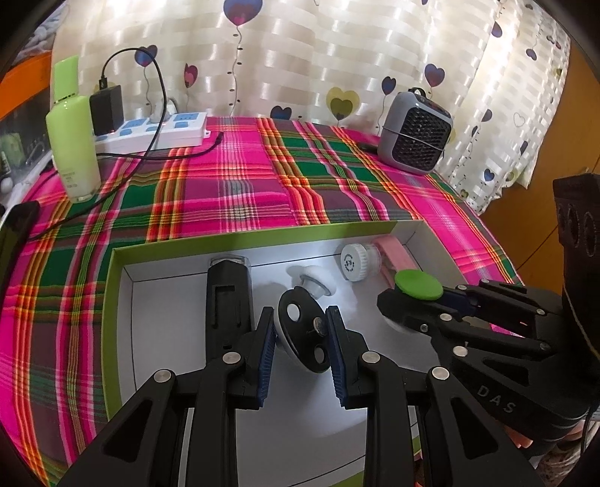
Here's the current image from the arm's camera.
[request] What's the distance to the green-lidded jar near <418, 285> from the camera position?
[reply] Seen from the camera, the green-lidded jar near <418, 285> lies at a depth of 12.9 centimetres.
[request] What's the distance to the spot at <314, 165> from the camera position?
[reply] Seen from the camera, the spot at <314, 165> lies at a depth of 27.5 centimetres.
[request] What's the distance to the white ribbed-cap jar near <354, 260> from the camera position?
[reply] Seen from the camera, the white ribbed-cap jar near <354, 260> lies at a depth of 15.6 centimetres.
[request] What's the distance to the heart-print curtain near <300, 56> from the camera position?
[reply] Seen from the camera, the heart-print curtain near <300, 56> lies at a depth of 30.2 centimetres.
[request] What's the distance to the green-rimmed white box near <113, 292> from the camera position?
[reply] Seen from the camera, the green-rimmed white box near <113, 292> lies at a depth of 9.3 centimetres.
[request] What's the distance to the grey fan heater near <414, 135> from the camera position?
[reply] Seen from the camera, the grey fan heater near <414, 135> lies at a depth of 28.7 centimetres.
